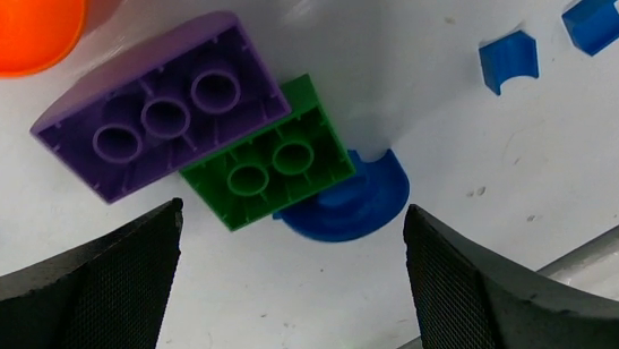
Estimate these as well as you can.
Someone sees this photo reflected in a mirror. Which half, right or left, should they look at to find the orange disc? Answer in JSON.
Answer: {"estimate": "right"}
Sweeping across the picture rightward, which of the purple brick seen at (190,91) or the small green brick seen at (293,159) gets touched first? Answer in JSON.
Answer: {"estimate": "the purple brick"}
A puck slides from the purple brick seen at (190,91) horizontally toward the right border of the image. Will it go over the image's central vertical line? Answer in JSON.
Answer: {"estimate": "yes"}
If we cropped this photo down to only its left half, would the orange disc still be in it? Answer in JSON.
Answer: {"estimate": "yes"}
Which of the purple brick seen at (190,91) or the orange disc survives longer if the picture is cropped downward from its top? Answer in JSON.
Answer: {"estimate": "the purple brick"}
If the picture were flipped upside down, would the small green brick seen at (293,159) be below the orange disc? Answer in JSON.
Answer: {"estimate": "no"}
